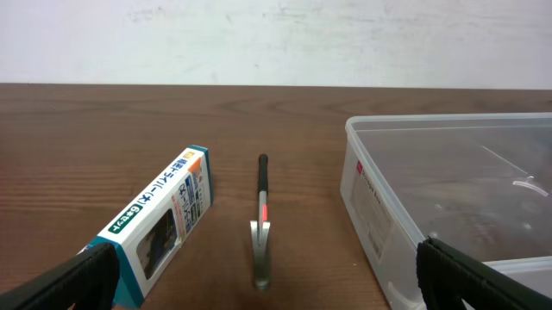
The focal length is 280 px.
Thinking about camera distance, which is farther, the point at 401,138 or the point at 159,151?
the point at 159,151

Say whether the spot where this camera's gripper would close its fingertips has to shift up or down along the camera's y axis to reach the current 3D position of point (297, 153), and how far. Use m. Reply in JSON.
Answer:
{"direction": "up", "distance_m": 0.037}

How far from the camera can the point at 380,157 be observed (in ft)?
1.089

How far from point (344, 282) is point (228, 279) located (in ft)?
0.351

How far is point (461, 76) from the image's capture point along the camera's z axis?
0.621m

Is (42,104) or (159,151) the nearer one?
(159,151)

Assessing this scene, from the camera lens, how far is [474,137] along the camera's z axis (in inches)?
13.47

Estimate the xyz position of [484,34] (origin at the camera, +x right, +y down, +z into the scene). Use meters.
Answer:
(0.422, -0.250, 0.568)

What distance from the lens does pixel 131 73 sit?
1.878ft

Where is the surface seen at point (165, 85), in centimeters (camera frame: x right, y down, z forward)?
(-23.7, -14.7, 58.7)

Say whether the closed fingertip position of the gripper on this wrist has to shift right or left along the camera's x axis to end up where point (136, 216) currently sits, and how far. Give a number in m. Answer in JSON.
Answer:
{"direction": "left", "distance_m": 0.105}

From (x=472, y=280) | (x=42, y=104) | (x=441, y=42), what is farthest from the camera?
(x=441, y=42)

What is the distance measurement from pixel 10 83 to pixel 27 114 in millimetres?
173

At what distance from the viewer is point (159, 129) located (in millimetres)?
452

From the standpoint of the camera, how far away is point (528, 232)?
0.314 m

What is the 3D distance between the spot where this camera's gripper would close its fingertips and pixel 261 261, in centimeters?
16.0

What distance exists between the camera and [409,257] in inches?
7.82

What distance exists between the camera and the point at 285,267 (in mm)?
269

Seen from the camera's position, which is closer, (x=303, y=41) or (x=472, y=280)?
(x=472, y=280)

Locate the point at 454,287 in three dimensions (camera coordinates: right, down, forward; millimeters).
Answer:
(47, 35, 74)

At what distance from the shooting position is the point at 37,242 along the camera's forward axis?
275 millimetres

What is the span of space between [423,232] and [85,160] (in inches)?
17.19

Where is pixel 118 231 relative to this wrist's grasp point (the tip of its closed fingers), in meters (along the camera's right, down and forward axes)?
(-0.112, 0.020, 0.101)

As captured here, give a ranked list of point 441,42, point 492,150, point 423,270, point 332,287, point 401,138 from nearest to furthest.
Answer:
point 423,270 → point 332,287 → point 401,138 → point 492,150 → point 441,42

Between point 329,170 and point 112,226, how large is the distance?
272mm

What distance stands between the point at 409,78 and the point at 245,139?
16.22 inches

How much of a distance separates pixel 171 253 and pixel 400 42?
566 millimetres
